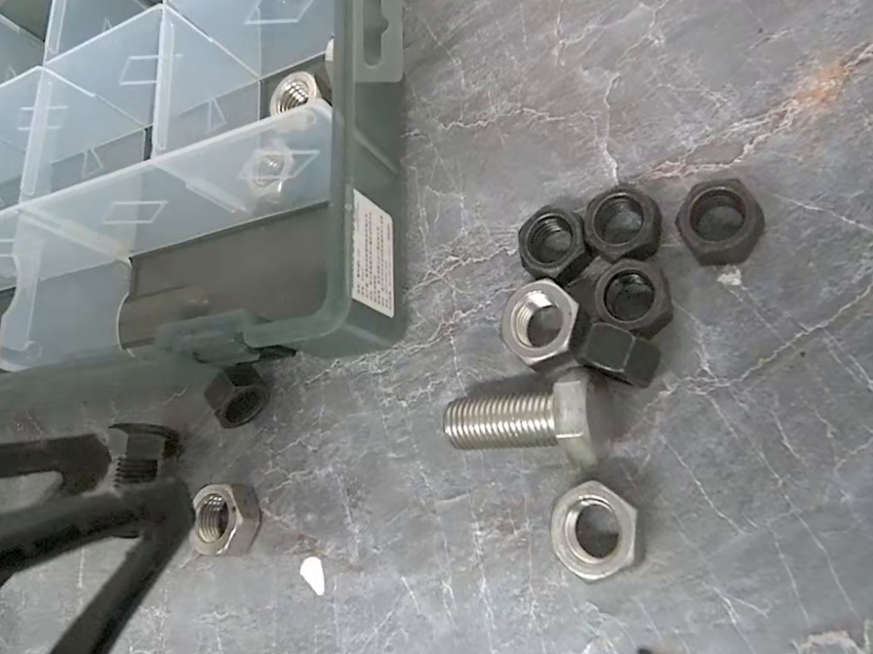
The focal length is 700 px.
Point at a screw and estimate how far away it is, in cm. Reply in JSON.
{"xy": [557, 414], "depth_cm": 19.1}
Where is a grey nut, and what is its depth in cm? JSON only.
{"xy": [632, 290], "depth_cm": 20.8}
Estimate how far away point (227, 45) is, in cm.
28.6
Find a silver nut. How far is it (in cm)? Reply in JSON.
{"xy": [591, 503], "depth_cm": 19.4}
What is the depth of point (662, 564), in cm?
19.1
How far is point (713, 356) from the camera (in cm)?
19.8
